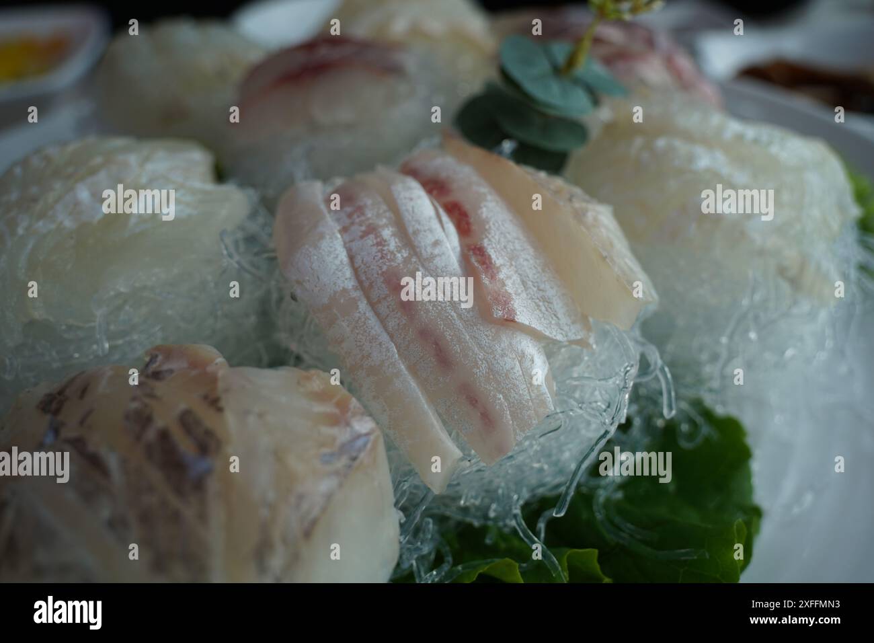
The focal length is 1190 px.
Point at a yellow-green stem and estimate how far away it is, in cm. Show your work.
Pixel: (581, 47)
Opposite edges: (565, 75), (600, 14)
Size in pixels = sqrt((600 - 565)^2 + (75 - 14)^2) = 70 px
Real size: about 1.7 cm
Depth = focal length * real size / size in pixels = 1190 * 1.7 / 70 = 28.9 cm
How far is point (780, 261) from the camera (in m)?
0.27
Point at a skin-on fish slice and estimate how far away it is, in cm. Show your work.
Pixel: (358, 331)
Opposite edges: (284, 198), (444, 486)
Size in pixels = sqrt((444 - 284)^2 + (486 - 198)^2) = 329 px
Real size: about 6.3 cm
Depth = focal length * real size / size in pixels = 1190 * 6.3 / 329 = 22.8 cm
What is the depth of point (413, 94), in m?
0.31
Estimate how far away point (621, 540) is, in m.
0.26
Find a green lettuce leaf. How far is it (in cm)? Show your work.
Pixel: (637, 515)
Opposite edges: (446, 578), (750, 481)
Size in pixels = sqrt((750 - 446)^2 + (578 - 481)^2) = 319 px
Real size: about 7.1 cm
Depth = focal length * real size / size in pixels = 1190 * 7.1 / 319 = 26.5 cm
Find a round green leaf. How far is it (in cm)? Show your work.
Pixel: (536, 124)
Opposite edges: (486, 95), (581, 145)
Size in pixels = sqrt((581 - 486)^2 + (145 - 95)^2) = 107 px
Real size: about 2.7 cm
Depth = focal length * real size / size in pixels = 1190 * 2.7 / 107 = 30.0 cm
